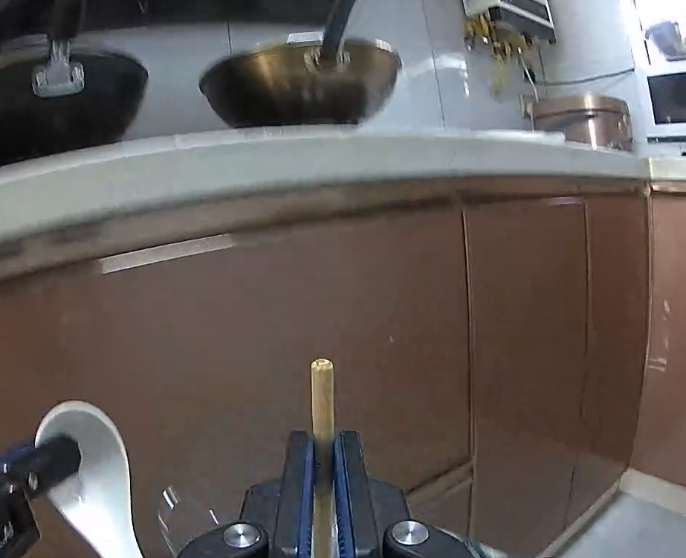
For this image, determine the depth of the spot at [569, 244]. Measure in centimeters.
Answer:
Approximately 60.8 centimeters.
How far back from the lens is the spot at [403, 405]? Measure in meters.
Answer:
Approximately 0.457 meters.
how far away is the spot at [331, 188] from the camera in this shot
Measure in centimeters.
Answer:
Approximately 39.1 centimeters.
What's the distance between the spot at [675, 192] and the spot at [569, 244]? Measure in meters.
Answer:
Approximately 0.386 meters.
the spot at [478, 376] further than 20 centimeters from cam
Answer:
Yes.
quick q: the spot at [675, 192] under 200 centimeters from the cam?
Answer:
Yes.
